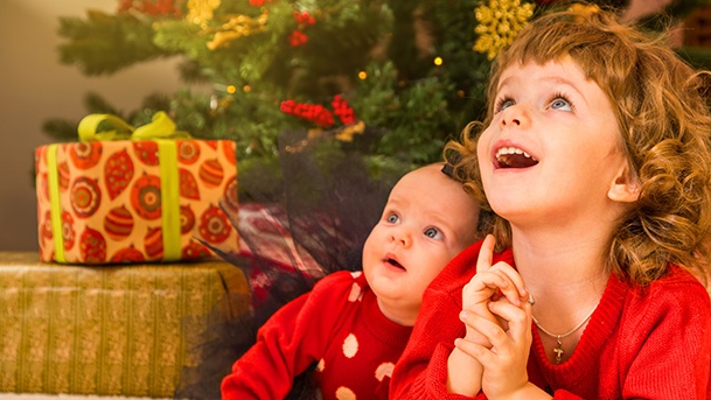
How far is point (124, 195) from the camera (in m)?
1.56
